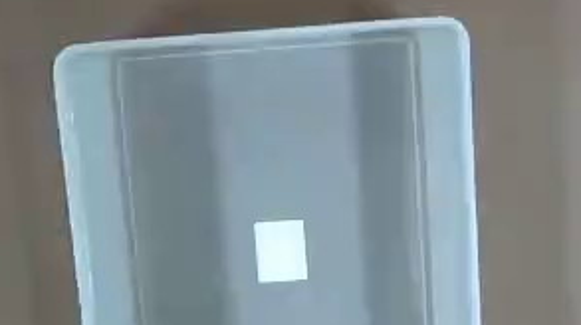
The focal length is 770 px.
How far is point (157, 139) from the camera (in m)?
0.543
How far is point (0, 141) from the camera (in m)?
0.544
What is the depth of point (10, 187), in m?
0.547
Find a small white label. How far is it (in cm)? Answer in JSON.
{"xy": [278, 238], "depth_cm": 54.9}
